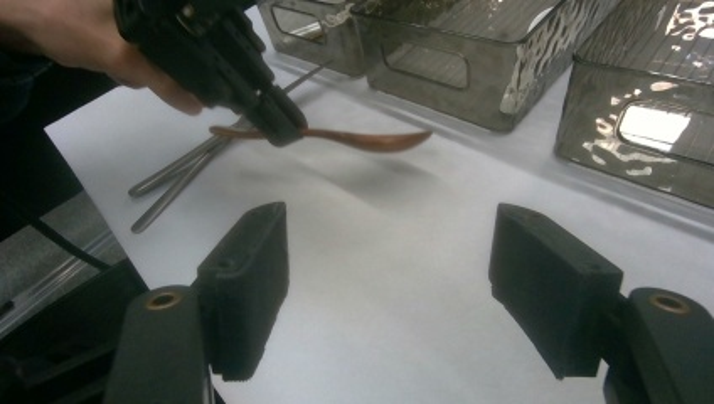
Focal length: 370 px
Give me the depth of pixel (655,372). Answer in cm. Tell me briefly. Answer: From where the picture was taken, pixel (655,372) is about 5.1 centimetres away.
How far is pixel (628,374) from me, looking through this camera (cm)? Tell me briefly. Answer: The camera sees pixel (628,374) at a depth of 6.0 centimetres.
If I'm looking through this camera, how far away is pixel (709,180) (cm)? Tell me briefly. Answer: From the lens, pixel (709,180) is about 20.0 centimetres away.
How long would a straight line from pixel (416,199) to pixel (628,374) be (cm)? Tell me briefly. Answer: Pixel (628,374) lies at a distance from pixel (416,199) of about 20.8 centimetres.
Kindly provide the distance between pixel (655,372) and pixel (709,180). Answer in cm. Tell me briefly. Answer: The segment joining pixel (655,372) and pixel (709,180) has a length of 21.5 centimetres.
